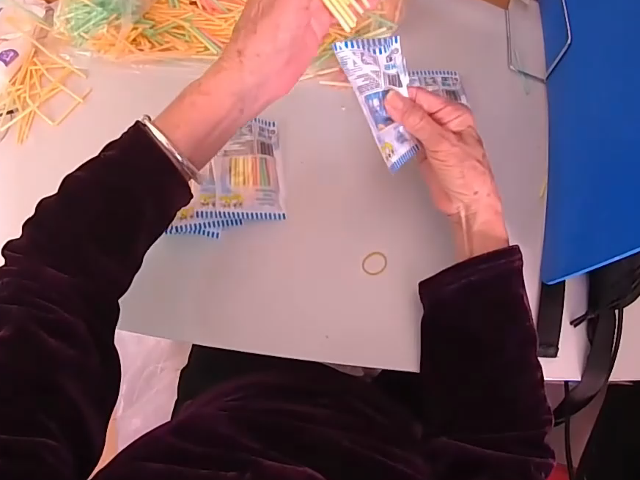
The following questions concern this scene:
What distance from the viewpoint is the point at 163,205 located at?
326 millimetres

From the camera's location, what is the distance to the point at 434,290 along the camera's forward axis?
36.2 centimetres

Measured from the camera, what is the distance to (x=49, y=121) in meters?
0.463

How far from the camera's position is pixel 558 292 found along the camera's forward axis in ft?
1.255

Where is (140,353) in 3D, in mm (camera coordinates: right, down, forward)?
(-439, 283, 1028)

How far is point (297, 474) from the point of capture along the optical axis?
257 millimetres

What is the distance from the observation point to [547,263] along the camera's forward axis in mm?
385

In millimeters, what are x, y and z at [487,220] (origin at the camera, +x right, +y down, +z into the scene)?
(133, -15, 338)

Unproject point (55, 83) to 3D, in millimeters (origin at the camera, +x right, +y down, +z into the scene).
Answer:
(-326, -203, 473)

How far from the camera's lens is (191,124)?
0.907 feet

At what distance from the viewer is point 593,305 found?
1.233ft

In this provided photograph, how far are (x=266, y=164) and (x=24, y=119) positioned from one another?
0.328 meters

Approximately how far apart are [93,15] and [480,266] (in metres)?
0.480

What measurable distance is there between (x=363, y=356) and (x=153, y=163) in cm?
24.0

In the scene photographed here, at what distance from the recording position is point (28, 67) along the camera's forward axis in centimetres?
47.6
